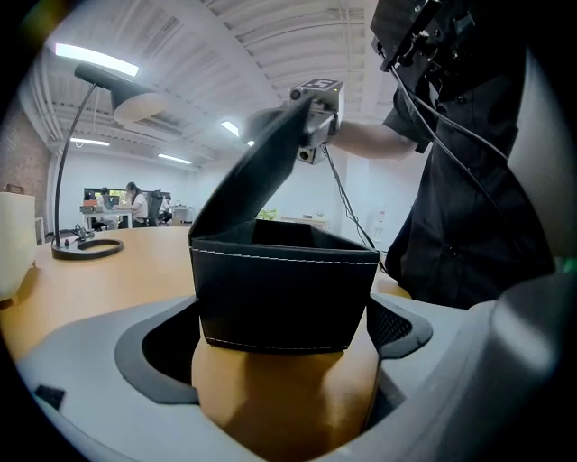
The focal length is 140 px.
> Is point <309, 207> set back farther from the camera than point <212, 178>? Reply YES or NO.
NO.
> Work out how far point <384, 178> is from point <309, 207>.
2.05 metres.
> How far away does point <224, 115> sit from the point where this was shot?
2.37 metres.
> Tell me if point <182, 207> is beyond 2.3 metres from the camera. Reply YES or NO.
YES.
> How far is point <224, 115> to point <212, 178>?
2.73 metres.
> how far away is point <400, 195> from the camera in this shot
2.80 metres.
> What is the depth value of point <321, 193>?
3.37 metres.
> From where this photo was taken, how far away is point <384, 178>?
2.87 metres.
